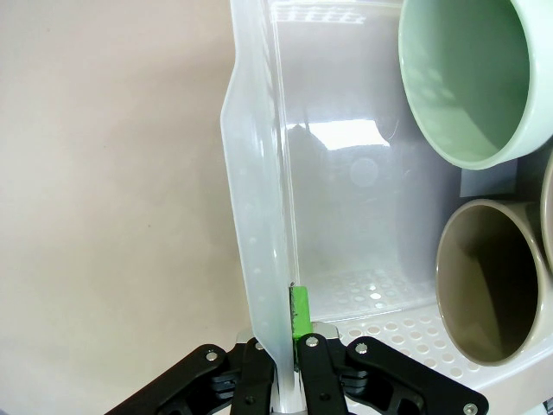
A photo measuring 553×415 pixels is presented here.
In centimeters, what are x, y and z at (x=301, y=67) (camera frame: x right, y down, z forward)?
(1.7, -7.8, 15.4)

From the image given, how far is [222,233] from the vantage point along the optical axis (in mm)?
175

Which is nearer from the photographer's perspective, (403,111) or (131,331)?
(403,111)

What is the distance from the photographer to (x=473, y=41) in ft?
0.421

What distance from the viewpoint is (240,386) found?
0.084 m

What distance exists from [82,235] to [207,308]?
0.091m

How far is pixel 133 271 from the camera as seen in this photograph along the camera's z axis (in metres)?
0.179

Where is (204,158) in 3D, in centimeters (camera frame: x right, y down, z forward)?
(-3.4, -2.9, 16.1)

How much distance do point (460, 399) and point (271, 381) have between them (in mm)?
58

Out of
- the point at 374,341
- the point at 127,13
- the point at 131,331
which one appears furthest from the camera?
the point at 131,331

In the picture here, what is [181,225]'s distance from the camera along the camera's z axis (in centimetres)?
17.2

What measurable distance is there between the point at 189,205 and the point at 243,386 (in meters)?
0.108

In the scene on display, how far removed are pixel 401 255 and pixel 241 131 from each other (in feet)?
0.511

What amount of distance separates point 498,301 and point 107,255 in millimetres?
250

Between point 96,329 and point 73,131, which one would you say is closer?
point 73,131

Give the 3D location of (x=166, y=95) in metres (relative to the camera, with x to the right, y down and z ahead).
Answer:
(-0.054, -0.062, 0.149)

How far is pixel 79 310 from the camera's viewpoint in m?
0.186

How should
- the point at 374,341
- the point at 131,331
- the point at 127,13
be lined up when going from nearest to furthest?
the point at 374,341 → the point at 127,13 → the point at 131,331

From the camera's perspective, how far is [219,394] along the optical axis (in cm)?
9.6

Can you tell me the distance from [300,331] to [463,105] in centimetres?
14.1

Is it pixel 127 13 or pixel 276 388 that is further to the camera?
pixel 127 13

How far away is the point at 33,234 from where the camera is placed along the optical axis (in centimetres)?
16.6

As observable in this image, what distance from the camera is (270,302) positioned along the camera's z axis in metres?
0.093
